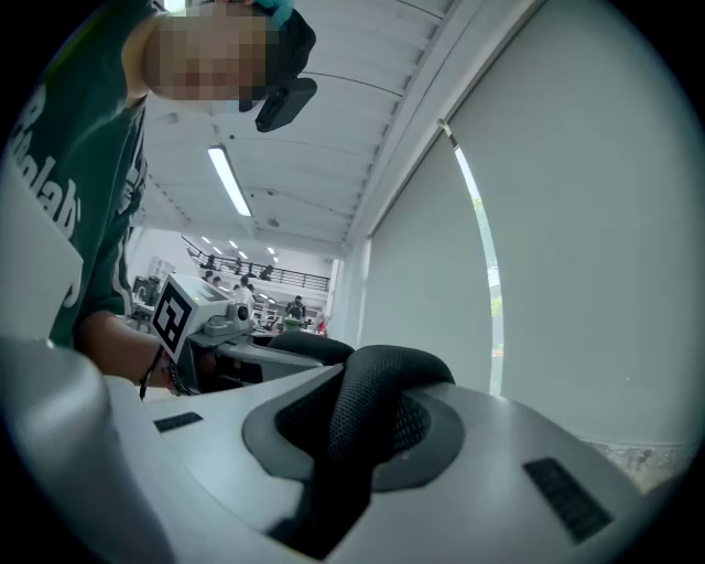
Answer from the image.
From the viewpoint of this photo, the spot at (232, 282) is 3.9 metres away.
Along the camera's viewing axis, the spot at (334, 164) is 1.9 metres out.
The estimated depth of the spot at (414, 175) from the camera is 1.4 metres.
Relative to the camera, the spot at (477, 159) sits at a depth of 0.7 metres.
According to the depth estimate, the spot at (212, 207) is 2.7 metres from the camera.
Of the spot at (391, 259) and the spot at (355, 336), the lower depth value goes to the spot at (391, 259).
